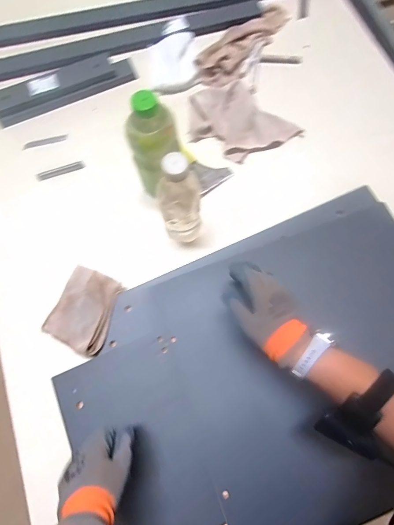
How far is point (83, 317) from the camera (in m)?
0.56
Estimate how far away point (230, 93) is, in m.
0.68
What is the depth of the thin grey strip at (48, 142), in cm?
70.9
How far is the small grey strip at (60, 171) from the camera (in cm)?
69.9
